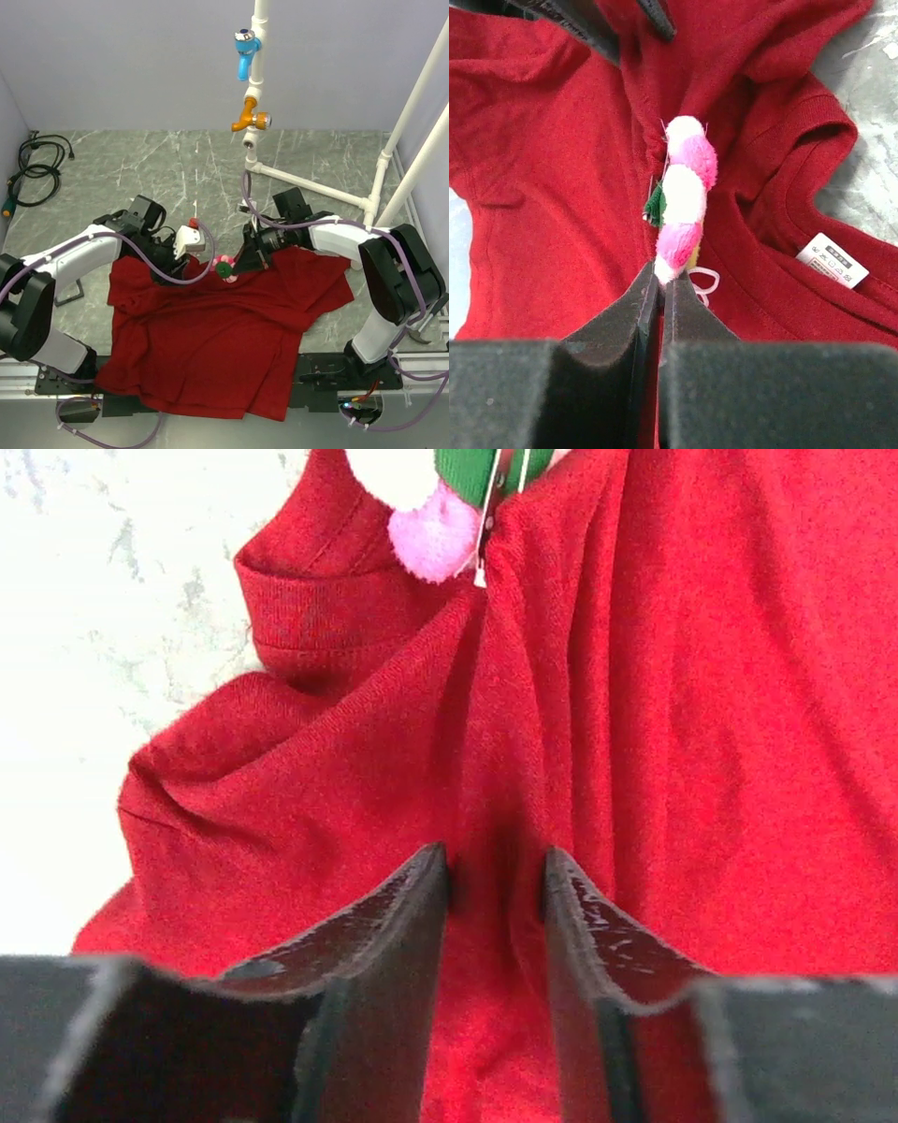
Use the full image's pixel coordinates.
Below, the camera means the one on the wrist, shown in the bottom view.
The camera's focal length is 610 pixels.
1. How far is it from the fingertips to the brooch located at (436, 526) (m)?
Approx. 0.077 meters
